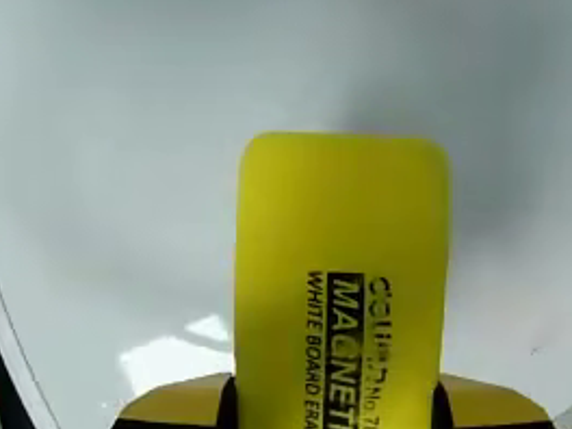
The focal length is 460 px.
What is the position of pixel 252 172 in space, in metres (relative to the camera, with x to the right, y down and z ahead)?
(-0.007, -0.009, 0.096)

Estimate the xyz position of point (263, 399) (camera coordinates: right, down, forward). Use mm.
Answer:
(-6, 40, 93)

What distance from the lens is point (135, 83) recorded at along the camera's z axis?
0.225 m

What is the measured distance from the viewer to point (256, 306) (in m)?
0.094

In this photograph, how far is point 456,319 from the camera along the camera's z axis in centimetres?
21.2

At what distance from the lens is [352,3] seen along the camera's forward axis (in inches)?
8.69

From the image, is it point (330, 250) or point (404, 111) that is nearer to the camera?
point (330, 250)

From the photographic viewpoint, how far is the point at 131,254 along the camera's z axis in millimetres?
221

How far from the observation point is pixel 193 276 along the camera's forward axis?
0.718 ft

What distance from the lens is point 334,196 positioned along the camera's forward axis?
9.4 cm

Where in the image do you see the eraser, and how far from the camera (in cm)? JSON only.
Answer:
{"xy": [343, 328], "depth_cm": 9.2}

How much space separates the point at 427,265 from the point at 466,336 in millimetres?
143

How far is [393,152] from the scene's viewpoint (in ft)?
0.308

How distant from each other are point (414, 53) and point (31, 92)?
0.706 ft

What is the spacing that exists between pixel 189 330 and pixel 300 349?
0.138m

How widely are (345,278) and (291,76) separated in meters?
0.152

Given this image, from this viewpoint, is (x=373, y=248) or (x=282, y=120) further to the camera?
(x=282, y=120)
